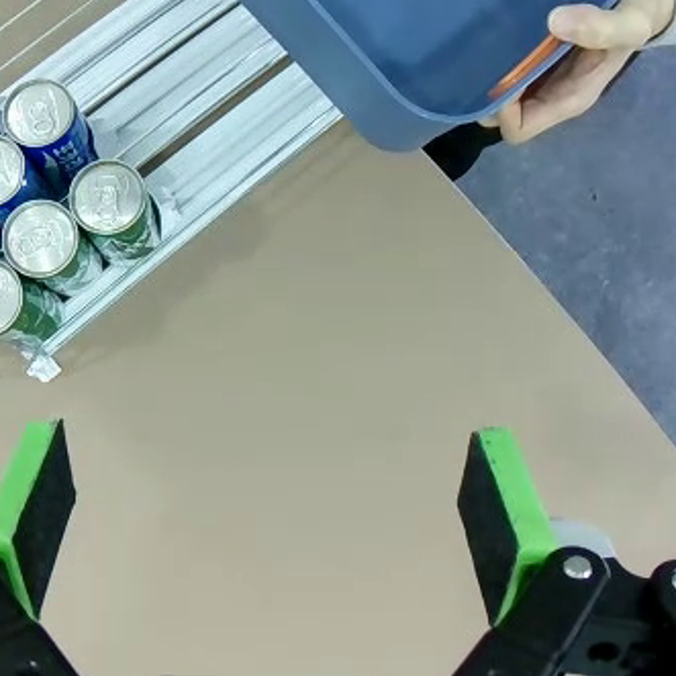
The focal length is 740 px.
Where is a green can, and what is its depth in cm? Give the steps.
Pixel: (113, 203)
Edge pixels: (82, 227), (148, 194)
Size in the image = √((148 − 82)² + (227 − 194)²) = 74 px
Real size ≈ 4.9 cm
Distance from the camera = focal length × real size / size in the image = 740 × 4.9 / 74 = 49.0 cm
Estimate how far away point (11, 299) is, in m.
0.463
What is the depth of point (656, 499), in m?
0.592
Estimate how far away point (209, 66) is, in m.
0.646
